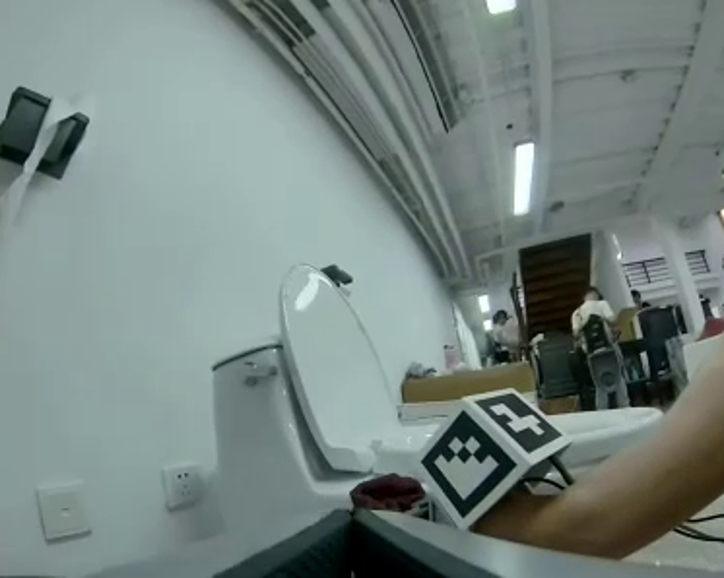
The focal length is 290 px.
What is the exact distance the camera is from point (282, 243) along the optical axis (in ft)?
3.728

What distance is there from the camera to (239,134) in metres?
1.100

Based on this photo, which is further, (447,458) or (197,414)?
(197,414)

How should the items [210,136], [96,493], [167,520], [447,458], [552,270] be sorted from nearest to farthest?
[447,458] → [96,493] → [167,520] → [210,136] → [552,270]

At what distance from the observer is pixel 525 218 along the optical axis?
12.807ft

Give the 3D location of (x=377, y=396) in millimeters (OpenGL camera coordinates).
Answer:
(37, -242, -632)

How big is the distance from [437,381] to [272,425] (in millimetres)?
1568

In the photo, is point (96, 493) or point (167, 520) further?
point (167, 520)

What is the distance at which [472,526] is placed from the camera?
0.143 metres

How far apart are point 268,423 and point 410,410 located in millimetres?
942

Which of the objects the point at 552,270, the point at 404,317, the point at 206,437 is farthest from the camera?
the point at 552,270

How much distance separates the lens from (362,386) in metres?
0.596

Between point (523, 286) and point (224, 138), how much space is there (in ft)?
17.554

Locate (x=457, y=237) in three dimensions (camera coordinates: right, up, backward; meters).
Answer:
(1.233, 0.698, -3.872)

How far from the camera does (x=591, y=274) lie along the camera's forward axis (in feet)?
14.140

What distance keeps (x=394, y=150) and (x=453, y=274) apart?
2.874 m

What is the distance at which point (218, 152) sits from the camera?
37.86 inches

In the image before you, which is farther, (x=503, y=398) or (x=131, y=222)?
(x=131, y=222)

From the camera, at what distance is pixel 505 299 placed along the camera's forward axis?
5137 millimetres

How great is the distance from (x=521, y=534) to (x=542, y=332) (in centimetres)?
571.4

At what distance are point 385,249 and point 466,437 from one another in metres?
2.210

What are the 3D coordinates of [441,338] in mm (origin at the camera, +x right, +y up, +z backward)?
(964, -573, -3462)

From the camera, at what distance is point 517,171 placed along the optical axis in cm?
281.4
